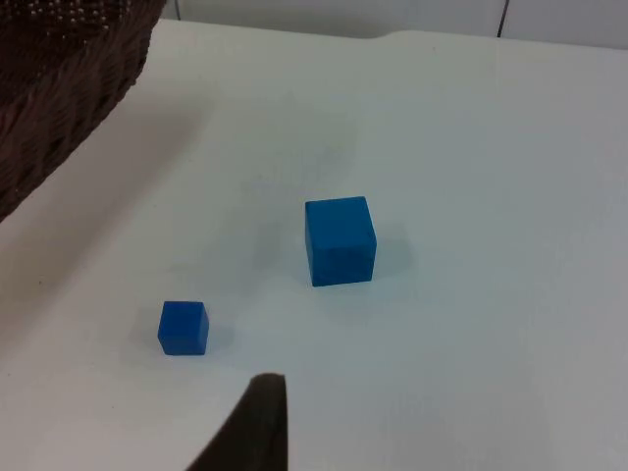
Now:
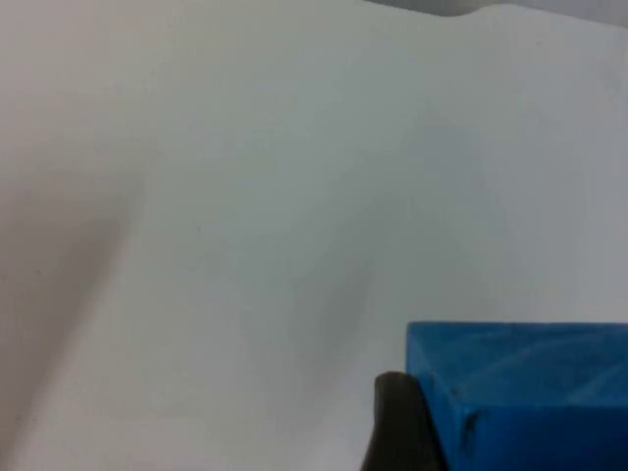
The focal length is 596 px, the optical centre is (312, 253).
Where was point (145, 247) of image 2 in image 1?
[139, 172]
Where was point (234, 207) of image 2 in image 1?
[208, 146]
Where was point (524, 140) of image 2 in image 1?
[422, 100]
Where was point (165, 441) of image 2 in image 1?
[156, 284]
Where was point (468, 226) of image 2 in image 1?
[386, 147]
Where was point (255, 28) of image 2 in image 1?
[221, 50]
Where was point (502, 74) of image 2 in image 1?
[402, 66]
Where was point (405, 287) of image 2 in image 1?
[342, 184]
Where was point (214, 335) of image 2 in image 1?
[195, 219]
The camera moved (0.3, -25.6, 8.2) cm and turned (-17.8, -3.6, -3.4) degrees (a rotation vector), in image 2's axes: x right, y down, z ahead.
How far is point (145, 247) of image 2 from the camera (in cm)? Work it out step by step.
Same point in image 1: (139, 172)
Lens distortion: small
Without the rotation = (139, 172) rotated by (17.8, 3.6, 3.4) degrees = (175, -39)
Disparity in y = -39 - 247 = -286 px
Pixels from centre = -39 - 253 = -292 px
Depth = (focal length × move down - pixels from centre × move ahead) / disparity = (596 × (-25.6) - (-292) × 8.2) / (-286) = (-15257.6 - (-2394.4)) / (-286) = -12863.2 / (-286) = 45.0 cm
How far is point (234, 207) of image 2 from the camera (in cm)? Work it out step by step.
Same point in image 1: (208, 146)
Lens distortion: small
Without the rotation = (208, 146) rotated by (17.8, 3.6, 3.4) degrees = (250, -67)
Disparity in y = -67 - 207 = -274 px
Pixels from centre = -67 - 253 = -320 px
Depth = (focal length × move down - pixels from centre × move ahead) / disparity = (596 × (-25.6) - (-320) × 8.2) / (-274) = (-15257.6 - (-2624)) / (-274) = -12633.6 / (-274) = 46.1 cm
